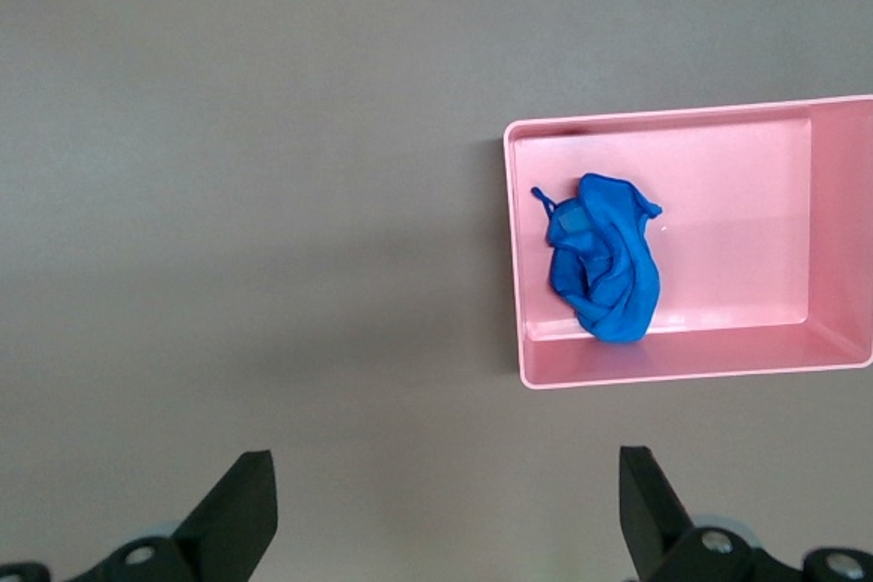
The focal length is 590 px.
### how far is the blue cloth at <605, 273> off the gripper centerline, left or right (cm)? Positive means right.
+13.3

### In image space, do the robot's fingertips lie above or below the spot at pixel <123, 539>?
above

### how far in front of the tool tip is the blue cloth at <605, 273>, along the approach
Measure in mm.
415

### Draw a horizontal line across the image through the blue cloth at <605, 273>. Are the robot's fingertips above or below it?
below

